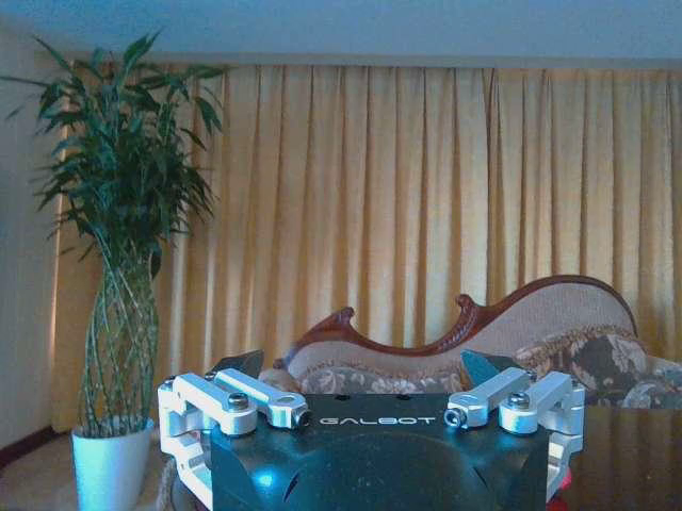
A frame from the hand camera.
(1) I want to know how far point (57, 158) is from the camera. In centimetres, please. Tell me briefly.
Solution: It's 249 centimeters away.
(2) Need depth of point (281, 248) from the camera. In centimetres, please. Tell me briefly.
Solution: Around 255 centimeters.
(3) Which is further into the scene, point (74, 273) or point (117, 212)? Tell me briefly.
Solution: Point (74, 273) is deeper.
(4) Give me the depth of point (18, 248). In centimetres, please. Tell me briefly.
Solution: Maybe 227 centimeters.
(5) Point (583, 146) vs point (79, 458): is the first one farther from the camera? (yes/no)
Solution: Yes
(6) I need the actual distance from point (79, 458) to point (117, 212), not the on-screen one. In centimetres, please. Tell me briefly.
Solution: Best guess: 104 centimeters.
